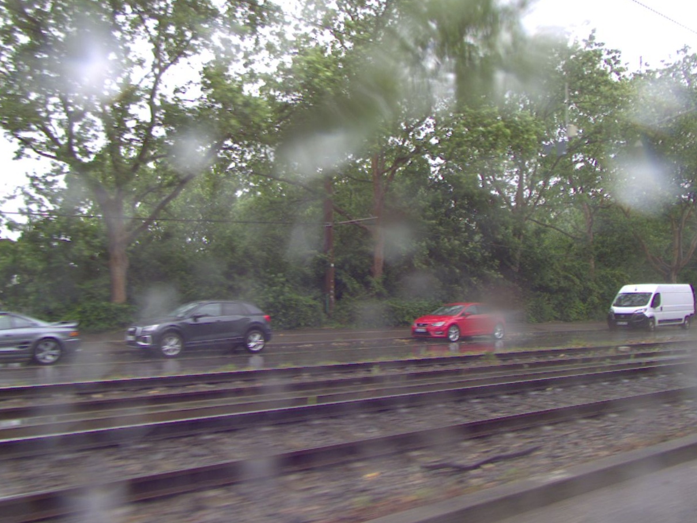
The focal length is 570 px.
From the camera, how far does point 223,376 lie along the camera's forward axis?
902 cm

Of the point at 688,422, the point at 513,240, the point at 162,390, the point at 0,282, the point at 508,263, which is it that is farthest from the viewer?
the point at 508,263

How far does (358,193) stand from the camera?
35.9m

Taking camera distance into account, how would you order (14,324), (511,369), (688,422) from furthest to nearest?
(14,324) → (511,369) → (688,422)

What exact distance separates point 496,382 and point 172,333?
30.6ft

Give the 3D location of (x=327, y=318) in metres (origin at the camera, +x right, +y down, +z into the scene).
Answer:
(-0.99, 2.51, 26.18)

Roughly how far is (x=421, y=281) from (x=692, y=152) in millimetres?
26078

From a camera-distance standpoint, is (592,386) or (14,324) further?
(14,324)

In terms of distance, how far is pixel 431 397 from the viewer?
7574 mm

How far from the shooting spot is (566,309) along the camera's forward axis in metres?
37.2

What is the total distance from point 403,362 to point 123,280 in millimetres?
13679

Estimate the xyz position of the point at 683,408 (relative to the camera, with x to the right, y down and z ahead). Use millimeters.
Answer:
(4194, 1795, 7604)

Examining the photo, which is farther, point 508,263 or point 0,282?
point 508,263

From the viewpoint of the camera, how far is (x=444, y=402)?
7.57 meters

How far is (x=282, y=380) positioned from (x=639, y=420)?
14.2 feet

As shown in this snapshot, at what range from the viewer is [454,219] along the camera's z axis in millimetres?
31198

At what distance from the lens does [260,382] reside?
25.8ft

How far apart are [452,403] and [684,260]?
5811 cm

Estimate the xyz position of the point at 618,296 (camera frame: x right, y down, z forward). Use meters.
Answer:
(14.89, 1.92, 33.47)

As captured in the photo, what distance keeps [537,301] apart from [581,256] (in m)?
8.02

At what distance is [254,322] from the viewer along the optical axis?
1644 centimetres

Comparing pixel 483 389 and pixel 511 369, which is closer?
pixel 483 389

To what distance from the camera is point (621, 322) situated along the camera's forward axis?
105 feet
